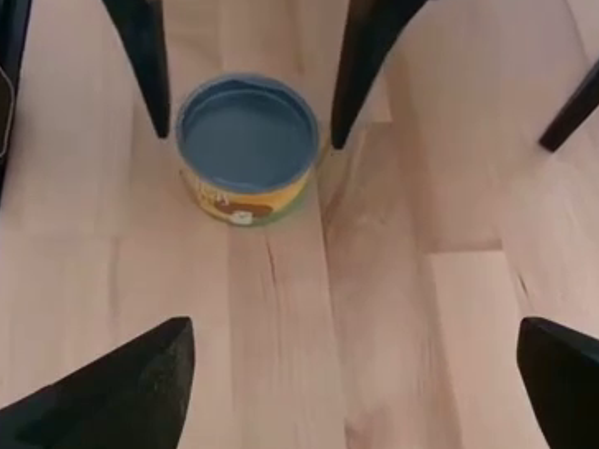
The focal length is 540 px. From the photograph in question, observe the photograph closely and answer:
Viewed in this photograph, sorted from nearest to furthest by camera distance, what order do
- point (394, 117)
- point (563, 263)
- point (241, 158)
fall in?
point (241, 158) → point (563, 263) → point (394, 117)

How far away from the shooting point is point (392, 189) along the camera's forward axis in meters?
0.28

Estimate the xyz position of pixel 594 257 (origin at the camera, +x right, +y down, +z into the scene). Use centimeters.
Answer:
(15.4, 1.7, 27.4)

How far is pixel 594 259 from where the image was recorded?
0.898ft

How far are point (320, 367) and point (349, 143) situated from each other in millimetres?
120

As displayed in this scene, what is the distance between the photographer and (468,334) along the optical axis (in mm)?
246

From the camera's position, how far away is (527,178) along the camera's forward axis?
291 millimetres

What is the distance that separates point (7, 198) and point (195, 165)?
9.2 cm

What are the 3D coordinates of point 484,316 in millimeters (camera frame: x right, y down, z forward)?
(88, 44, 251)

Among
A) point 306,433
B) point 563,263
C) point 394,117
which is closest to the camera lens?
point 306,433

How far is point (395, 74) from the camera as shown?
312 millimetres

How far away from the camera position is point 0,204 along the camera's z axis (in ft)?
0.81

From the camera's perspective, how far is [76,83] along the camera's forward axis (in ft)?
0.93

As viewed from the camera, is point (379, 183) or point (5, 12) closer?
point (379, 183)

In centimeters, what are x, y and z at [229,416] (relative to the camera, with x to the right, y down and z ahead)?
(-2.9, 7.9, 21.7)

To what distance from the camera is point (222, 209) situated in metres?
0.24

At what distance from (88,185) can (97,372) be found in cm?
19.6

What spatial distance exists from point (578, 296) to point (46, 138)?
0.28m

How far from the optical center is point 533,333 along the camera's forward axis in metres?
0.10

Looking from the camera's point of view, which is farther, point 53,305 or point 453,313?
point 453,313

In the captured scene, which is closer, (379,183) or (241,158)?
(241,158)

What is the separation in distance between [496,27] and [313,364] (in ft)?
0.81

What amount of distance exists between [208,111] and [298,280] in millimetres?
87
